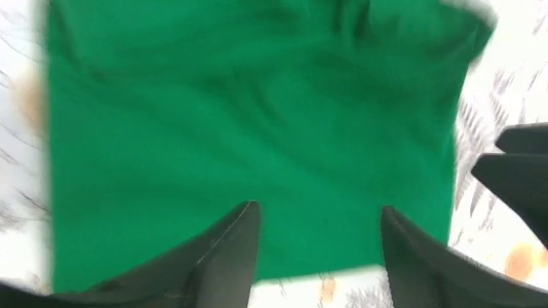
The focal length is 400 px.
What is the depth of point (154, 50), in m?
0.19
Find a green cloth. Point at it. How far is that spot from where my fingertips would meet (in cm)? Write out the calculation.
Where the fingertips would meet: pixel (316, 213), depth ≈ 14.9 cm
Green cloth: pixel (272, 61), depth ≈ 22.1 cm
Ahead = object depth - fingertip depth = 22.1 - 14.9 = 7.2 cm
Right of the fingertips ≈ -2.5 cm
Down from the fingertips ≈ -7.5 cm
Total distance = sqrt(ahead^2 + right^2 + down^2) = sqrt(7.2^2 + (-2.5)^2 + (-7.5)^2) = 10.7 cm
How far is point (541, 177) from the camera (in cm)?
15.1
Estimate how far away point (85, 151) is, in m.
0.19
